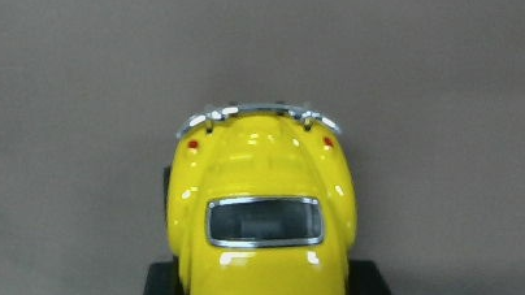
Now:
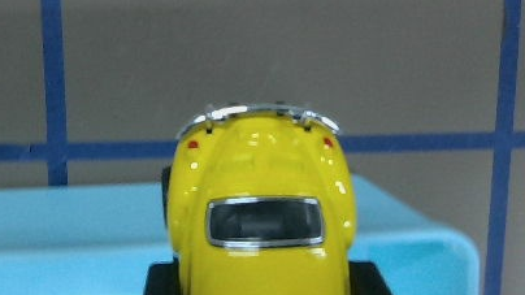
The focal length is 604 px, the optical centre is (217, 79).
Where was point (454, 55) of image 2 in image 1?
out of view
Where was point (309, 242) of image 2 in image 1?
moved
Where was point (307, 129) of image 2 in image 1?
moved
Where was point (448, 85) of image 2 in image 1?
out of view
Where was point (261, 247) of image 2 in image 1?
moved
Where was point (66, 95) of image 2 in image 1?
out of view
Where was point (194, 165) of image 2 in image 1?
moved
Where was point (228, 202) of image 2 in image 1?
moved
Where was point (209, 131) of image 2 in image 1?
moved
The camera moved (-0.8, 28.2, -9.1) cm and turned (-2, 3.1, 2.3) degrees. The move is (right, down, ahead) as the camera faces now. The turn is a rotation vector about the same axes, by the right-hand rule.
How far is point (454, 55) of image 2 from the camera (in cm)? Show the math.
Same point in image 1: out of view, so can't triangulate
Estimated depth ≈ 31.9 cm
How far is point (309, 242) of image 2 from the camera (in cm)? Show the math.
Same point in image 1: it moved, so can't triangulate
Estimated depth ≈ 13.1 cm
